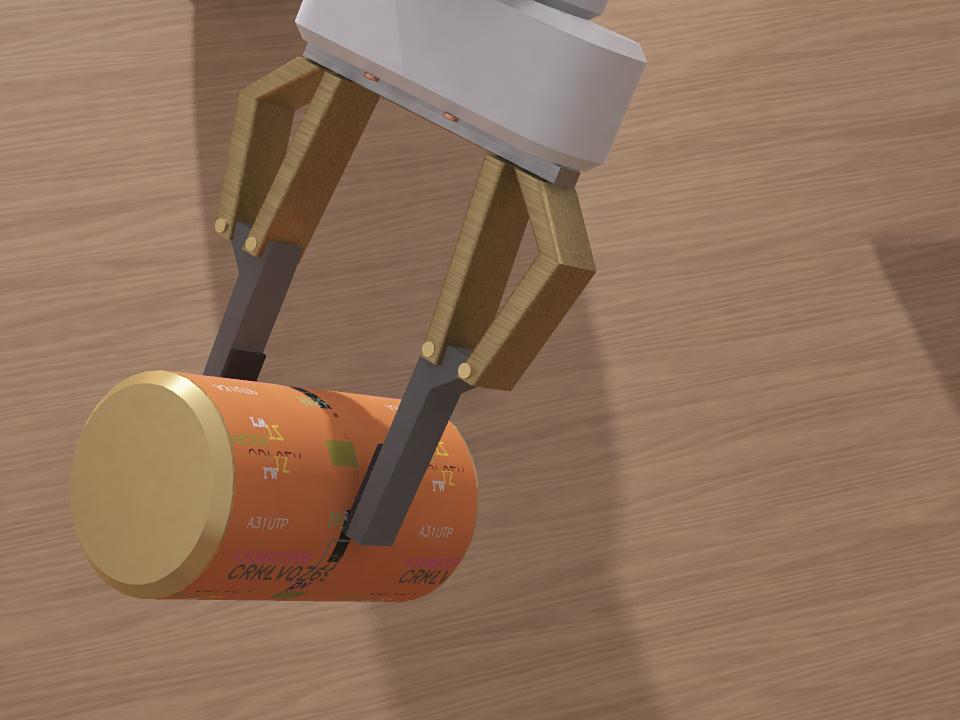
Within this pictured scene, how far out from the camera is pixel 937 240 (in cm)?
116.9

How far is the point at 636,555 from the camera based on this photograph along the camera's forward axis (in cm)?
105.7

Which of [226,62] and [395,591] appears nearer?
[395,591]

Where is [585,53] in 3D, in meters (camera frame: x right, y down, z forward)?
(0.029, -0.085, 0.647)

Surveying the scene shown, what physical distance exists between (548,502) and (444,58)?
0.415 metres

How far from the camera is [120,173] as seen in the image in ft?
3.489

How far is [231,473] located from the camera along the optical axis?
25.76 inches

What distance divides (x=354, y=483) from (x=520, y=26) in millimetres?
145

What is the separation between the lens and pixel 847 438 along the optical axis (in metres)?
1.111

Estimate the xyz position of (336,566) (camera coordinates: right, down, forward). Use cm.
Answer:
(-4.3, 6.2, 70.1)

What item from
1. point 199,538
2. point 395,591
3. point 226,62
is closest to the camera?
point 199,538

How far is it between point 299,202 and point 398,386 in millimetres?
343

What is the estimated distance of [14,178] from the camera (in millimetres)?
1048

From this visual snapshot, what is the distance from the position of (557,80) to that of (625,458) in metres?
0.446

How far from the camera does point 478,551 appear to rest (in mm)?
1038

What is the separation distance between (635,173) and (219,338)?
1.457 feet

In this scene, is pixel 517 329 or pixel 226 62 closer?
pixel 517 329

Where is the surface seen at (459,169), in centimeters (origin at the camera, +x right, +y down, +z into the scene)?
(-1.0, -9.1, 111.2)

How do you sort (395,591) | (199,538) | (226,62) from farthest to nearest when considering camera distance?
(226,62)
(395,591)
(199,538)

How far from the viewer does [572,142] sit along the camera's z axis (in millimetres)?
654

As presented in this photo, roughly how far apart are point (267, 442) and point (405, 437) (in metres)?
0.041

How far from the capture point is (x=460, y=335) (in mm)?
678
